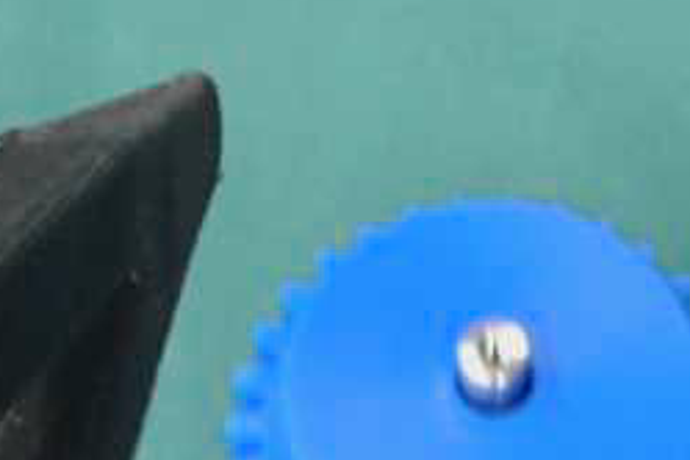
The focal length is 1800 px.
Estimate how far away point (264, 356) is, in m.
0.309
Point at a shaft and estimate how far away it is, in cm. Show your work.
Pixel: (491, 364)
Edge pixels: (494, 320), (494, 408)
Size in pixels = 408 - 320 = 88 px
Real size ≈ 1.4 cm
Depth = focal length * real size / size in pixels = 1800 * 1.4 / 88 = 28.6 cm
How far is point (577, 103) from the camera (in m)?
0.382
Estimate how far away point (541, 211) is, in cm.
31.4
